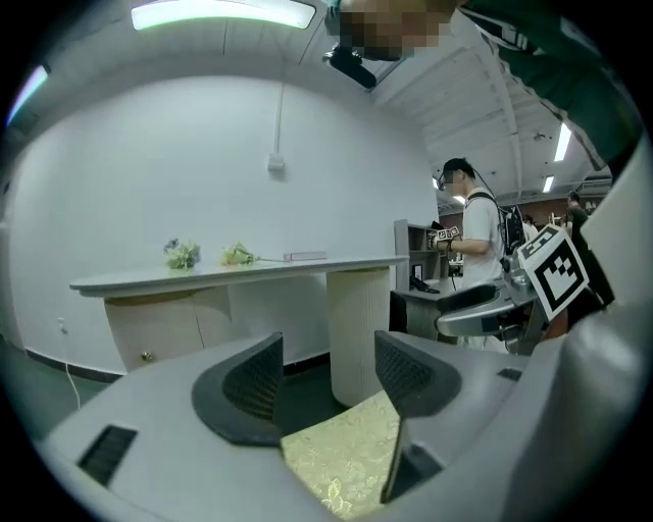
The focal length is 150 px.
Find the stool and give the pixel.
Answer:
(342, 464)

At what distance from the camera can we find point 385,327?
0.56 m

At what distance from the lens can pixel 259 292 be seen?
0.79 metres

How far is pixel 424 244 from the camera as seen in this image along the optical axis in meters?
1.40

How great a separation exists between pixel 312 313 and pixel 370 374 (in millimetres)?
507

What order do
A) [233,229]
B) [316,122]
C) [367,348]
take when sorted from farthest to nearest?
[316,122] > [233,229] > [367,348]

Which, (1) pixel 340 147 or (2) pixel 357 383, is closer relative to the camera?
(2) pixel 357 383

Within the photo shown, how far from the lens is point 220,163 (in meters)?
0.66

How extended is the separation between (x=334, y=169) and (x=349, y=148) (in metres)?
0.29

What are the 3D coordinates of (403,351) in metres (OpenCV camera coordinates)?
(0.038, 0.046, 0.065)

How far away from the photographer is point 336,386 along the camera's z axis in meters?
0.64

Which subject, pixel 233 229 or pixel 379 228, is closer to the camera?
pixel 233 229

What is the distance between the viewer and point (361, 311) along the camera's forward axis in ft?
1.78

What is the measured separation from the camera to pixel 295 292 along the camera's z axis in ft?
2.93

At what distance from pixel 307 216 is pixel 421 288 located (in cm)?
113.9

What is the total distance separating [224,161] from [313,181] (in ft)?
1.77

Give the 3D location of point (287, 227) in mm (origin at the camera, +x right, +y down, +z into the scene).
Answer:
(-228, -177, 848)

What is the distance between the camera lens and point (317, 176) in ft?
3.10
